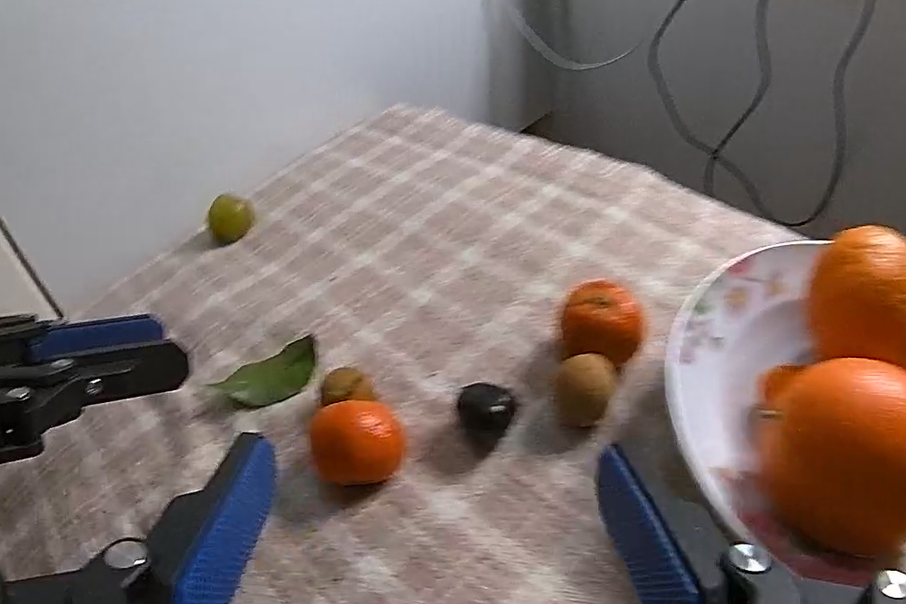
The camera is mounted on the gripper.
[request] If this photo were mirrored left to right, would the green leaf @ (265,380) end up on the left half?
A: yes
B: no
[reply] B
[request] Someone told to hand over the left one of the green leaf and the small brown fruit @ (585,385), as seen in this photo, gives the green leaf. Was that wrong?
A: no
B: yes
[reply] A
